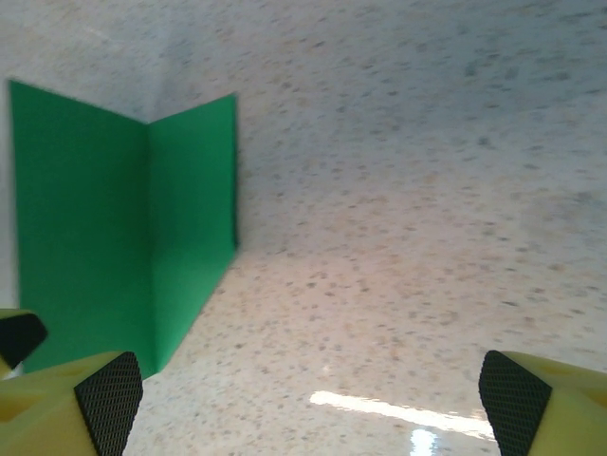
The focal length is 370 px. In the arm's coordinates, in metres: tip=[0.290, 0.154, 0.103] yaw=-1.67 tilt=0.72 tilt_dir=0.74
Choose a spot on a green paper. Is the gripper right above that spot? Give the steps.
Green paper: pixel (125, 201)
Where the gripper would land: (422, 304)
Offset right in the image ≈ -0.200 m
Offset up in the image ≈ 0.058 m
Image right, in the arm's axes = (cos(yaw), sin(yaw)) = (cos(-1.67), sin(-1.67)) = (-0.099, -0.995)
Image up, in the arm's axes = (-sin(yaw), cos(yaw)) = (0.995, -0.099)
Move = offset right × image right + offset up × image up = -0.200 × (-0.099, -0.995) + 0.058 × (0.995, -0.099) = (0.078, 0.193) m
Target = tip + move = (0.290, 0.154) + (0.078, 0.193) = (0.368, 0.347) m
Distance to move = √(0.078² + 0.193²) = 0.208 m
Lined up (within 0.02 m)? 0.208 ≥ 0.02, so no
